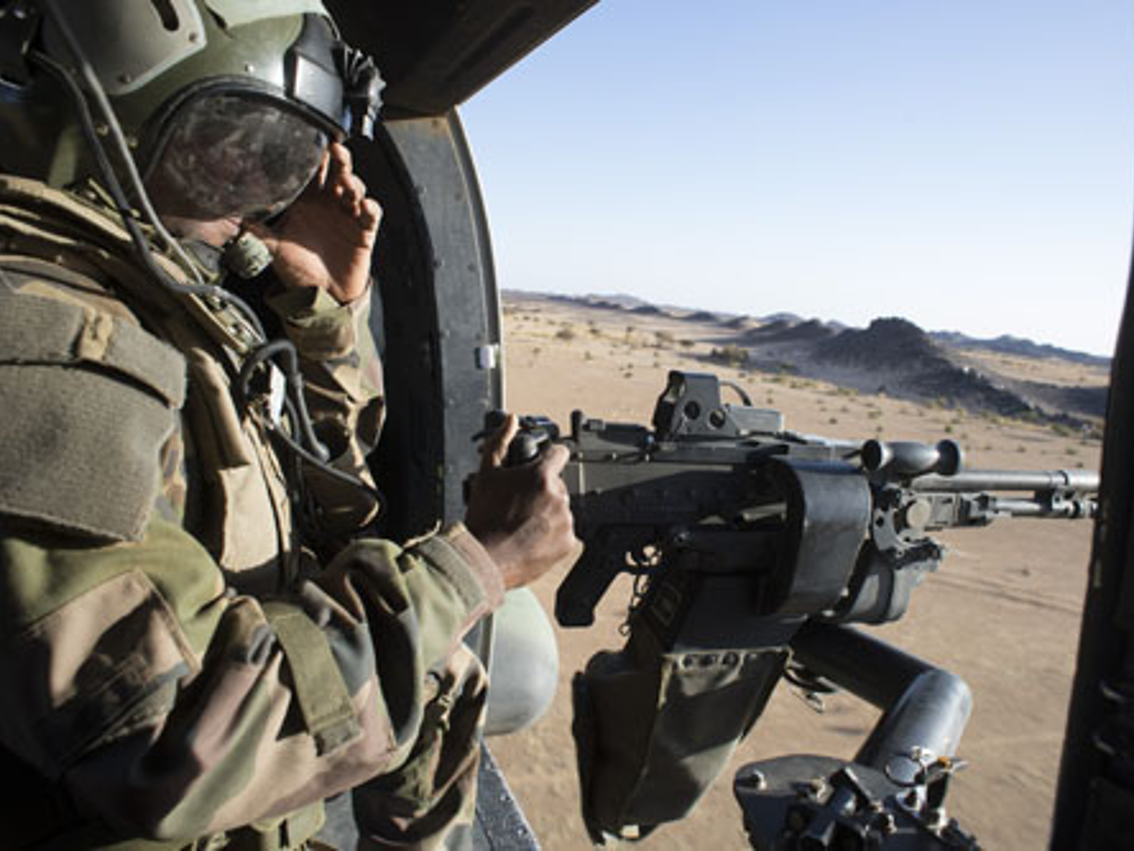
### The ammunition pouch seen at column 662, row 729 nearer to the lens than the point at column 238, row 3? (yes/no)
No

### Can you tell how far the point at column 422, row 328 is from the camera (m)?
1.379 meters

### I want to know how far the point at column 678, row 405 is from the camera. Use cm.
116.1 centimeters

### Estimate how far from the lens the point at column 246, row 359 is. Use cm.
84.3 centimeters

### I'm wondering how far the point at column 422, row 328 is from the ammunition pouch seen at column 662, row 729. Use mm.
616 millimeters

